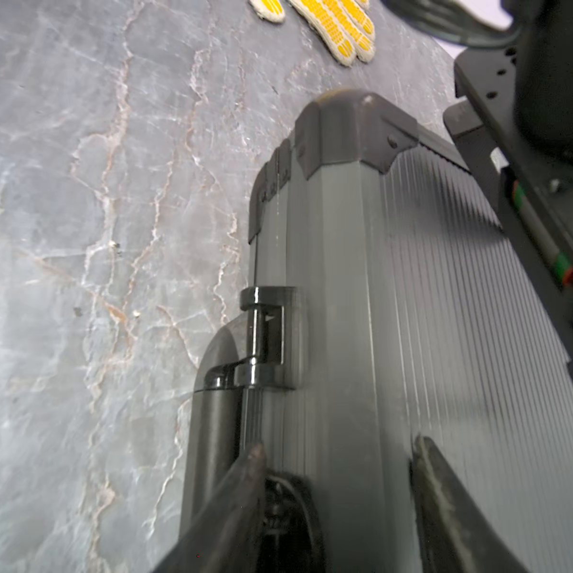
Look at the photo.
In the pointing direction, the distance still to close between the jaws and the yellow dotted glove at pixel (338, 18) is 33.6 cm.
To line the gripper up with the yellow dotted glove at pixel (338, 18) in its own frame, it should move 0.1 cm right and 16.3 cm up.
